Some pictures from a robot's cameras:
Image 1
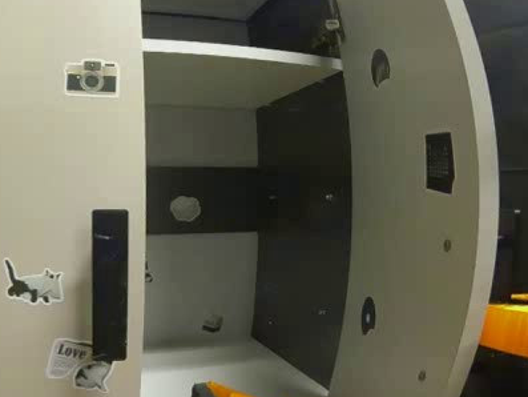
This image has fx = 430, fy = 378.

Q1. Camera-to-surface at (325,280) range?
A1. 55.0 cm

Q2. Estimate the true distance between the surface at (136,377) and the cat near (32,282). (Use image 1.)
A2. 15.1 cm

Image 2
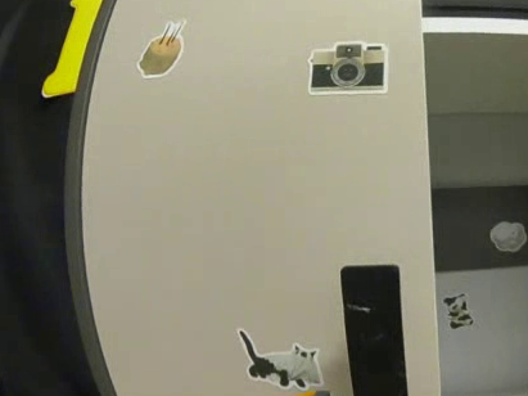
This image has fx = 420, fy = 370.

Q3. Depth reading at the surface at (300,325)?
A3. 24.7 cm

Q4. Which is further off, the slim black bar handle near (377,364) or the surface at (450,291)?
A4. the surface at (450,291)

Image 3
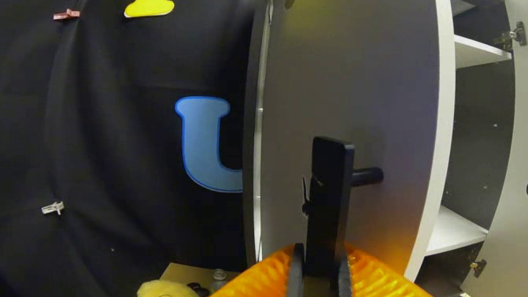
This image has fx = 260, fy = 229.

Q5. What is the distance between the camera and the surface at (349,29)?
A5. 12.6 cm

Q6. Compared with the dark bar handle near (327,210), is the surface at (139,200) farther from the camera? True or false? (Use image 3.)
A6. true

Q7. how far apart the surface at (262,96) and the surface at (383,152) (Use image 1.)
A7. 27.4 cm

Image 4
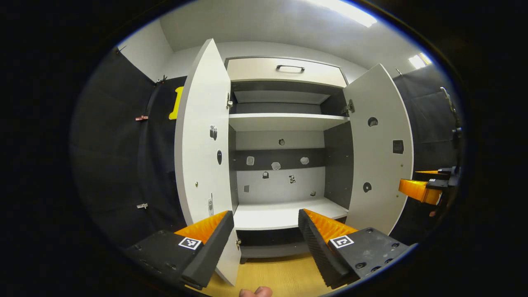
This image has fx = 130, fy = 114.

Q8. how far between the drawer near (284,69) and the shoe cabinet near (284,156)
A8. 46.8 cm

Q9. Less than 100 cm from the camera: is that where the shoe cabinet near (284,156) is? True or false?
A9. true

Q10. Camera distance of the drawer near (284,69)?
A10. 41.0 cm

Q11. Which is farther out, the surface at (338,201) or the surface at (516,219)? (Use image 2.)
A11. the surface at (516,219)

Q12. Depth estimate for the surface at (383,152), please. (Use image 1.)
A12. 43.1 cm

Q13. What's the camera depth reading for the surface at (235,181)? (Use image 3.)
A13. 48.7 cm

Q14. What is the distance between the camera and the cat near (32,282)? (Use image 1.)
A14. 32.3 cm

